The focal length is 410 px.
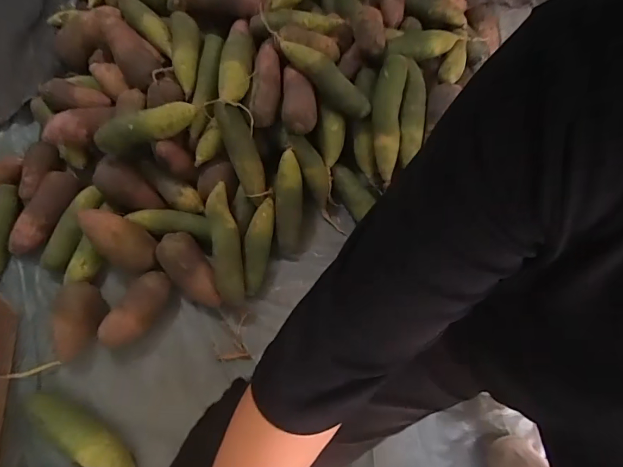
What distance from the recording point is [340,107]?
809 mm

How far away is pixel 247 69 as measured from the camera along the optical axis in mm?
778

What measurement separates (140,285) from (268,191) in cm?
29.1

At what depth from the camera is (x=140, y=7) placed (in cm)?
90.3

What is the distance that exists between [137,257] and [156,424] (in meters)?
0.297

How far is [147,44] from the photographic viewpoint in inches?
34.22

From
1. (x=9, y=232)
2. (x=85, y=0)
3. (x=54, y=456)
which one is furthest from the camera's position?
(x=85, y=0)

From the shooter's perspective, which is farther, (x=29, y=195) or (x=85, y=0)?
(x=85, y=0)

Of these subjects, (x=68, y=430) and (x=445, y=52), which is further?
(x=445, y=52)

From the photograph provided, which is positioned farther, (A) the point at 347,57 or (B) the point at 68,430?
(A) the point at 347,57

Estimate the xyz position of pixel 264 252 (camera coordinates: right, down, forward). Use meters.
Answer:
(-0.091, 0.037, 0.783)

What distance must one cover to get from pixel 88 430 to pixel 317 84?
74.1 centimetres

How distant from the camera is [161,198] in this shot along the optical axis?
0.820m

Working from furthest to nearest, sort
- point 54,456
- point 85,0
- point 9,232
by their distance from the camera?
point 85,0, point 9,232, point 54,456

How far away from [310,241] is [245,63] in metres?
0.371

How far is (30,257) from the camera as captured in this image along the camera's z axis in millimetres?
810

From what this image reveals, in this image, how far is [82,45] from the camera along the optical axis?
924 millimetres

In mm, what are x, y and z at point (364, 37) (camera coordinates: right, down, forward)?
(106, -396, 825)

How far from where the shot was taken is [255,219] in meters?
0.777

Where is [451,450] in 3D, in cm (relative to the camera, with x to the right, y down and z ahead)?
(24.3, 37.7, 71.0)

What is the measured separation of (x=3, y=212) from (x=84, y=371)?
36.3 cm

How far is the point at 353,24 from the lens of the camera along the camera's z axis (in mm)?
828

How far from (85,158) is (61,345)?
0.383 metres
